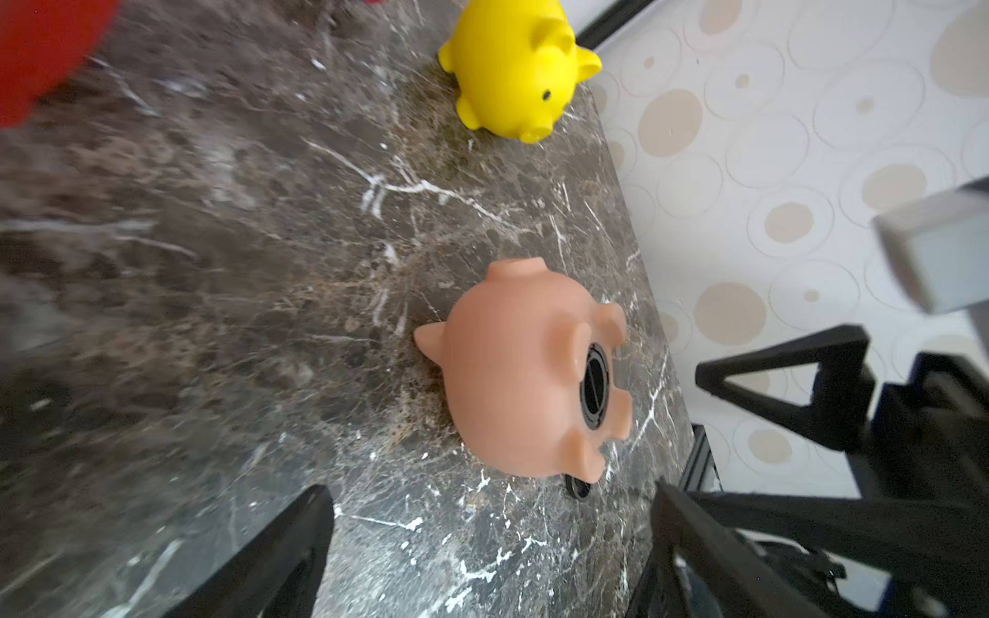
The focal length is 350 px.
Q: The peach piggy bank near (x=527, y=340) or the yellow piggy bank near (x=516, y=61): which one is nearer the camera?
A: peach piggy bank
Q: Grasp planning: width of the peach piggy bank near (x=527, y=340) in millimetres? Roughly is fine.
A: 114
